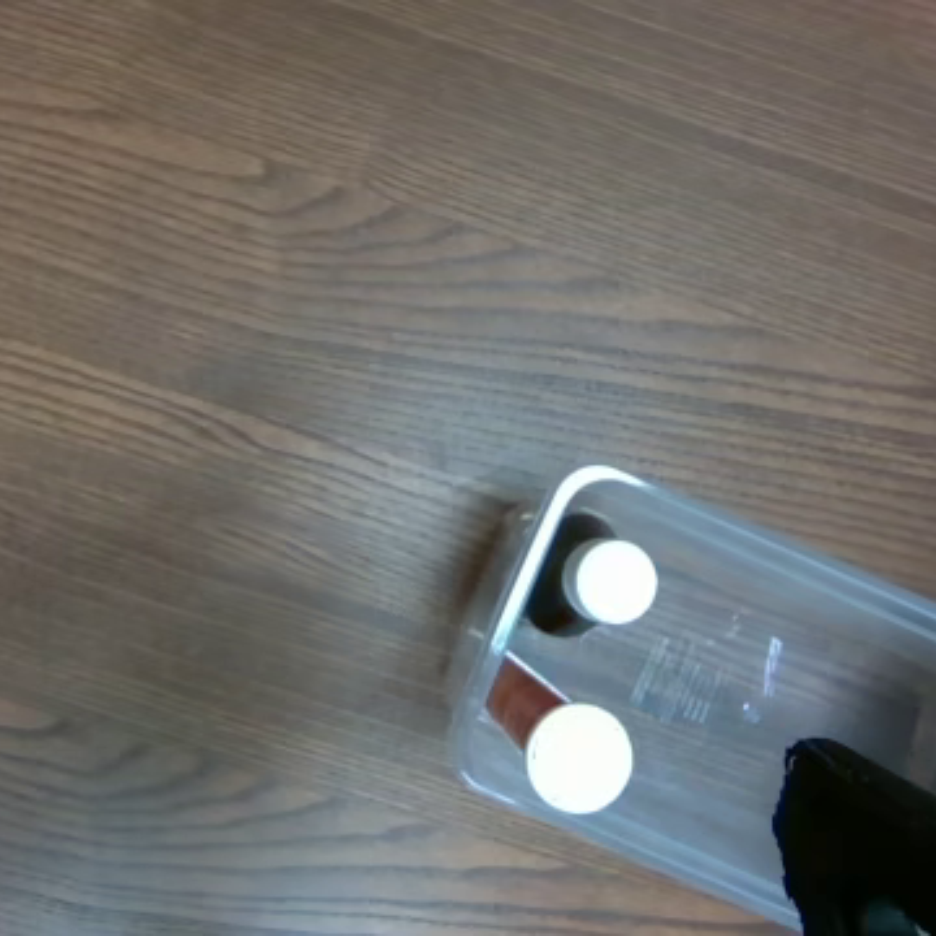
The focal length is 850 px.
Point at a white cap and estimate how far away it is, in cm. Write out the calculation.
Pixel: (581, 752)
Edge pixels: (578, 705), (578, 812)
Size in pixels = 812 - 705 = 107 px
Real size ~ 3.4 cm
Depth = focal length * real size / size in pixels = 850 * 3.4 / 107 = 27.0 cm
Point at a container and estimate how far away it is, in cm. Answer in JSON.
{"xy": [781, 651], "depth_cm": 41.9}
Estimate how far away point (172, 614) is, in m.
0.397
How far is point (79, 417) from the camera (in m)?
0.399
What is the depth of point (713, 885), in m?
0.410
